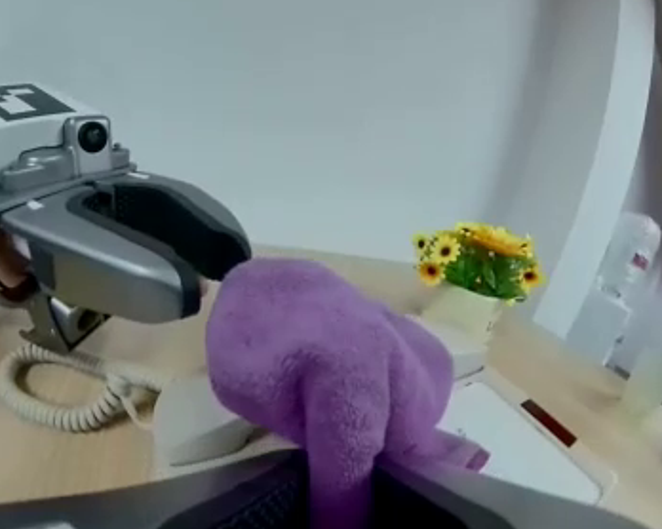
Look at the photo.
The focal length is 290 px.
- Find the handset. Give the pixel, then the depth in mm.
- (198,415), 114 mm
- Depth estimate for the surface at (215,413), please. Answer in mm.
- The range from the camera to the surface at (215,413) is 114 mm.
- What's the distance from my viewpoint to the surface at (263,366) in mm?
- Along the camera's viewing axis, the surface at (263,366) is 98 mm out.
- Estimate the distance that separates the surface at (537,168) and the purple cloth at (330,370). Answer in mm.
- The surface at (537,168) and the purple cloth at (330,370) sit about 1188 mm from each other.
